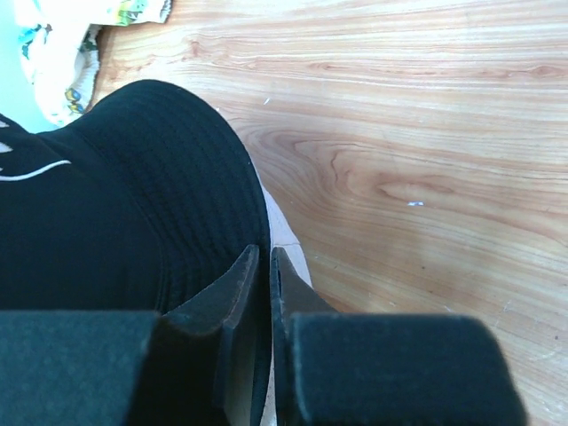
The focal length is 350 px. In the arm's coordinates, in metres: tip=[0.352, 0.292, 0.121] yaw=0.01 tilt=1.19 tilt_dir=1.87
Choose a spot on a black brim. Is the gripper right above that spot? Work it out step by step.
Black brim: pixel (177, 195)
Spot straight below the gripper: (362, 269)
Offset right in the picture ≈ -0.043 m
Offset up in the picture ≈ 0.030 m
Picture right, in the arm's axes = (cos(yaw), sin(yaw)) = (cos(0.01), sin(0.01)) = (1.000, 0.010)
Picture up, in the arm's axes = (-sin(yaw), cos(yaw)) = (-0.010, 1.000)
Move = offset right · picture right + offset up · picture up = -0.043 · (1.000, 0.010) + 0.030 · (-0.010, 1.000) = (-0.043, 0.030) m
Target = tip + move = (0.352, 0.292) + (-0.043, 0.030) = (0.309, 0.322) m
Distance to move = √((-0.043)² + 0.030²) = 0.052 m
Lined up (within 0.02 m)? 0.052 ≥ 0.02, so no
